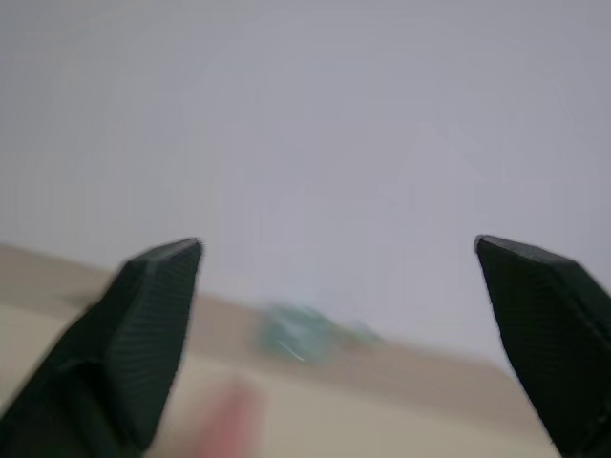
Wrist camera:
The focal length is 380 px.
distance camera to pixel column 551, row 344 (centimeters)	7.0
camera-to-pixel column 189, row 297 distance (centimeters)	9.4
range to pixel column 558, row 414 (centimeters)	6.9
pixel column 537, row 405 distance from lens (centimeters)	7.5
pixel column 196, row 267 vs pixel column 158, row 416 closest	pixel column 158, row 416
